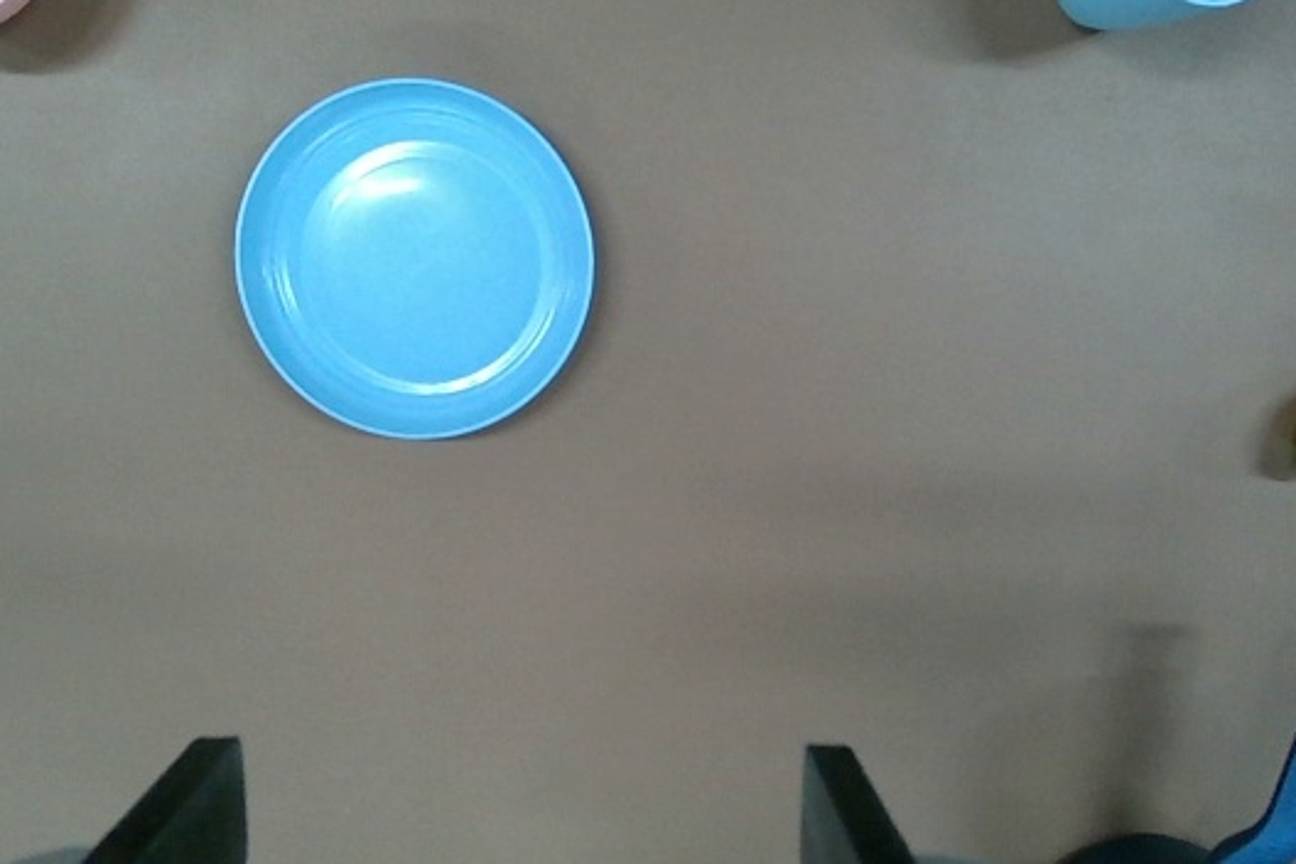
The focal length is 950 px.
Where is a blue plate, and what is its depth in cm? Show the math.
Pixel: (416, 256)
Opposite edges: (234, 260), (595, 260)
Apparent span = 595 - 234 = 361 px
Physical span ≈ 20.2 cm
Distance from the camera = focal length · physical span / apparent span = 950 · 20.2 / 361 = 53.2 cm
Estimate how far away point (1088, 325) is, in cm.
56.4
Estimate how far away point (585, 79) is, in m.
0.53
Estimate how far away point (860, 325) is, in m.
0.56
